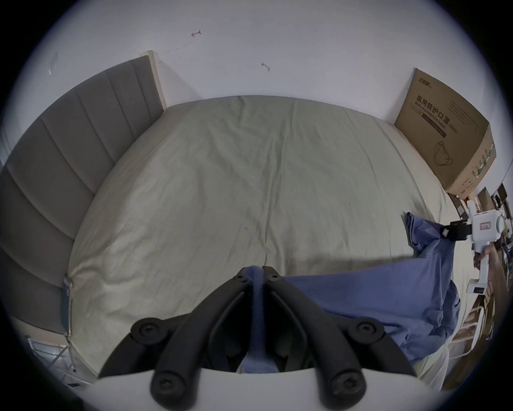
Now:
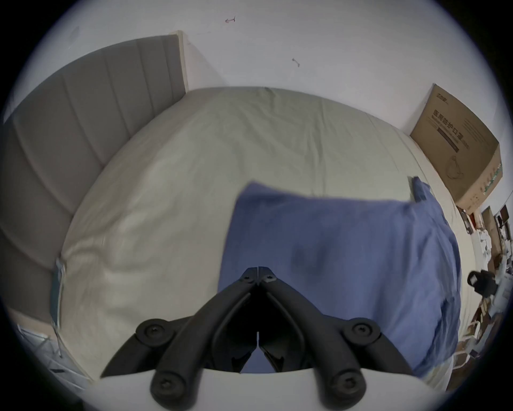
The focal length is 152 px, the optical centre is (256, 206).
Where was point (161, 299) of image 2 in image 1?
[143, 303]
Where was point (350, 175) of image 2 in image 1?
[309, 183]
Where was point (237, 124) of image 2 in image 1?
[203, 143]
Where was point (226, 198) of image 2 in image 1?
[187, 220]
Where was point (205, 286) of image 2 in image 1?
[172, 293]
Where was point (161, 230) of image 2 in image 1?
[140, 250]
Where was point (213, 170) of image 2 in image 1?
[178, 194]
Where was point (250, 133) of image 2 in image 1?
[213, 153]
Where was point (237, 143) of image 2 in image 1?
[200, 165]
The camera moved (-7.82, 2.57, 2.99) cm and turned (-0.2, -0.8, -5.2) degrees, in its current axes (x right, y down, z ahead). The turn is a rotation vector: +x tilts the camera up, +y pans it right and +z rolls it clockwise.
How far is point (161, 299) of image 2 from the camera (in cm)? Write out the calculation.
In image 1: (143, 303)
Lens distortion: too large to triangulate
Estimated depth ≈ 14.4 cm
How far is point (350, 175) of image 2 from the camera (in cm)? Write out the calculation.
In image 1: (309, 183)
Lens distortion: too large to triangulate
Estimated depth ≈ 28.0 cm
